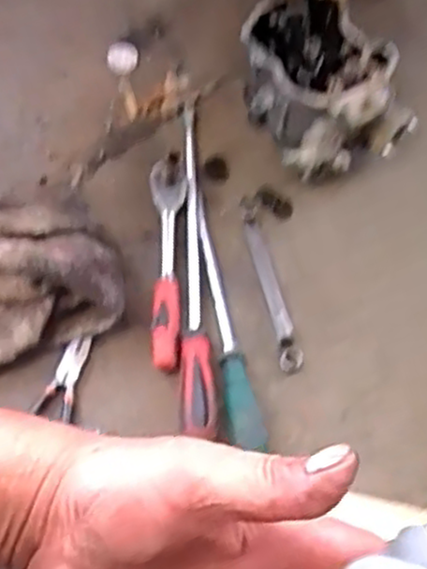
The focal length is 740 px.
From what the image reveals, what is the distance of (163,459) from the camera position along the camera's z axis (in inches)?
10.87

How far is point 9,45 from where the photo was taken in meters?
0.876

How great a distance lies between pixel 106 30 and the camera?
92.6cm

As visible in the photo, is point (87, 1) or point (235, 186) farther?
point (87, 1)

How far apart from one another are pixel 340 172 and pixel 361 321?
174 millimetres

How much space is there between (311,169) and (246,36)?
0.168m

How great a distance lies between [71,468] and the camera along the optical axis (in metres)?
0.290

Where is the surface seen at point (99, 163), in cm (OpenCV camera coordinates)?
(-13.0, -13.9, 85.1)

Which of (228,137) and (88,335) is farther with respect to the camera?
(228,137)

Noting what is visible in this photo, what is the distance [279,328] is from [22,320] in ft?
0.822

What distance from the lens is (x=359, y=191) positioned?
83.3 centimetres

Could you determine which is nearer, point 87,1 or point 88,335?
point 88,335

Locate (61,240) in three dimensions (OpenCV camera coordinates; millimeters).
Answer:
(-147, -43, 717)

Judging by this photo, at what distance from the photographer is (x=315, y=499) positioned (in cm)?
25.4

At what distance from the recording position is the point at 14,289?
2.307 ft

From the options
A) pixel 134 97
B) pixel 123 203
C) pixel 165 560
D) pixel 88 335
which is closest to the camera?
pixel 165 560

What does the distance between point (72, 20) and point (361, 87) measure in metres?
0.362

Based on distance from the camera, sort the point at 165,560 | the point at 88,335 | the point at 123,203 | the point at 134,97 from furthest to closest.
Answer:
1. the point at 134,97
2. the point at 123,203
3. the point at 88,335
4. the point at 165,560

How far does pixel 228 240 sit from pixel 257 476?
0.550 metres

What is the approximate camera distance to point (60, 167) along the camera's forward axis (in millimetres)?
872

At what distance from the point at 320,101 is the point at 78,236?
29.6 cm

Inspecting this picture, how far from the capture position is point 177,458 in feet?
0.901

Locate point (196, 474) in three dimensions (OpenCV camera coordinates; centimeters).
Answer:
(-0.6, 6.8, 26.7)
